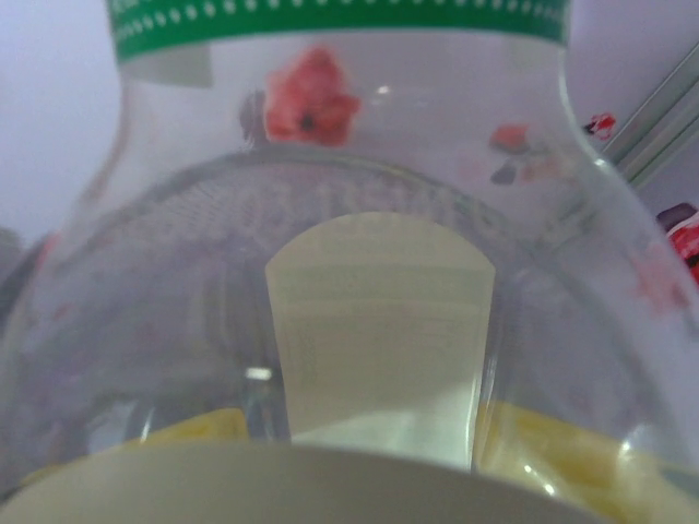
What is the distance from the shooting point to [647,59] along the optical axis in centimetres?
30.7

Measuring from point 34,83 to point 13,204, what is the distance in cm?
13.1

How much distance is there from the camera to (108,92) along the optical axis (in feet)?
0.923

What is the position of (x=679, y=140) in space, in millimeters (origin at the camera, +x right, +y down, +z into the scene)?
(261, -98, 335)

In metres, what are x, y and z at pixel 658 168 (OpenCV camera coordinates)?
(0.258, -0.080, 0.355)

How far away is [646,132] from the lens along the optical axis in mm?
346

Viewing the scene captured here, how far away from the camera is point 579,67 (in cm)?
30.6

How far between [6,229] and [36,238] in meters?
0.023

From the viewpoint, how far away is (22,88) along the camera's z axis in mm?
273

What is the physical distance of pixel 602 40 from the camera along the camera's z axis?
11.46 inches

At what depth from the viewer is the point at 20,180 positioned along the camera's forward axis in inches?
13.07

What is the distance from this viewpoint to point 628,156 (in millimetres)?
364

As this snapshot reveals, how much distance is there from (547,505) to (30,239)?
18.31 inches

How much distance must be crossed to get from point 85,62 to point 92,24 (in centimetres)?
2.7
